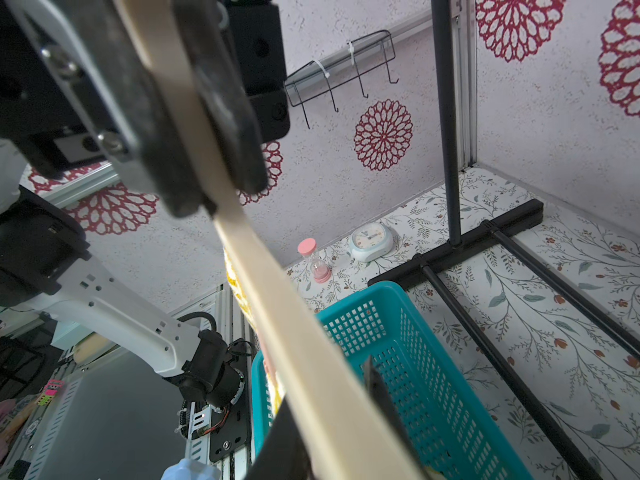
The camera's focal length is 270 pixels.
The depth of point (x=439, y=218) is 64.3 cm.
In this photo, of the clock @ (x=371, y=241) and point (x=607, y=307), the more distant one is the clock @ (x=371, y=241).
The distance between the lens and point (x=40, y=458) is 61.7 cm.
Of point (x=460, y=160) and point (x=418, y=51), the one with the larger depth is point (x=460, y=160).
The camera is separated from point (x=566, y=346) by 37.0 cm.
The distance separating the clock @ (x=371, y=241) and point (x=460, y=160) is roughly 39.5 cm.
